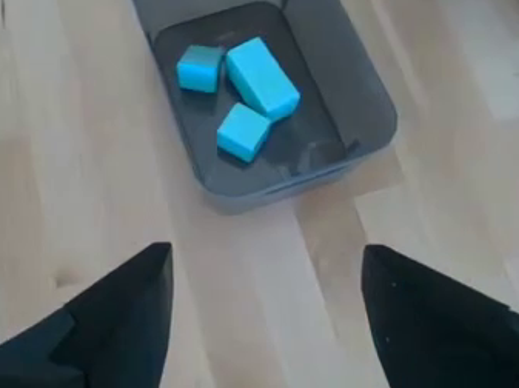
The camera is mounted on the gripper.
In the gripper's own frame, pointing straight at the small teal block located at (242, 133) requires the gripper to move down.
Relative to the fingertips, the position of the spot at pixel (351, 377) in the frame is lower.
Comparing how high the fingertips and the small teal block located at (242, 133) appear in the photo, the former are lower.
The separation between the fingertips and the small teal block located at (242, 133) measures 0.274 m.
